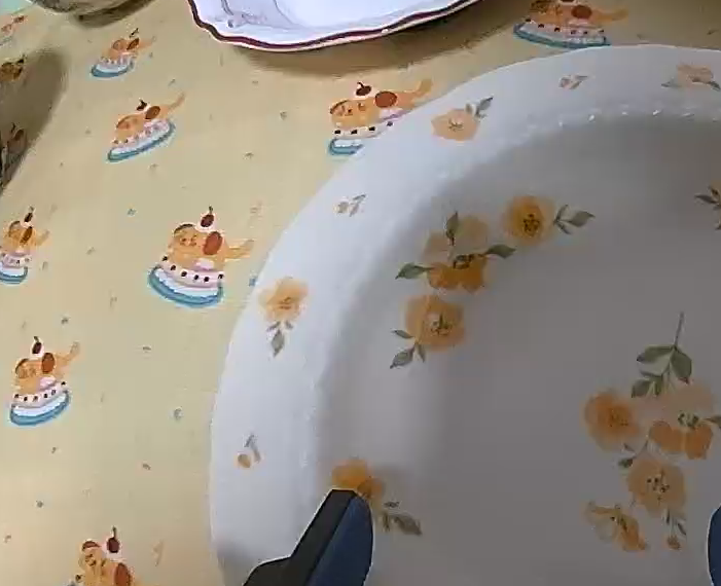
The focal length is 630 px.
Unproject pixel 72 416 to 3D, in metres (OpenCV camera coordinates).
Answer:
(-0.109, 0.042, 0.214)

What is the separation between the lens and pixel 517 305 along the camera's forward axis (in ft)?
0.499

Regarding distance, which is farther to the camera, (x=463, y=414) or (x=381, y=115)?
(x=381, y=115)

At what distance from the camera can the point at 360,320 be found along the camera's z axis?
0.143 m

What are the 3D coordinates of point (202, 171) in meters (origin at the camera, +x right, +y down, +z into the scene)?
(-0.064, -0.048, 0.243)

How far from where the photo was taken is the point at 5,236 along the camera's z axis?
27.7 cm

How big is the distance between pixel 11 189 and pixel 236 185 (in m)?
0.153

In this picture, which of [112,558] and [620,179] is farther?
[112,558]

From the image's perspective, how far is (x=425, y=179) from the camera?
0.494ft

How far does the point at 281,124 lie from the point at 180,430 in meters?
0.118

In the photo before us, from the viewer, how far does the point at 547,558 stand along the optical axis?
0.419 ft

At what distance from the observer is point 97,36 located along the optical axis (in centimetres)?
33.6

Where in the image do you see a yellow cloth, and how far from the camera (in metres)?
(117, 236), 0.244 metres

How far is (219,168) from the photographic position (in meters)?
0.240

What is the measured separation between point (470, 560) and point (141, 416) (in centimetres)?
12.4

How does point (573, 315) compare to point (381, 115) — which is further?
point (381, 115)

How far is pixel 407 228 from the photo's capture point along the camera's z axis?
0.149 m

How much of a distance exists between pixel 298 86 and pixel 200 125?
4.6 cm
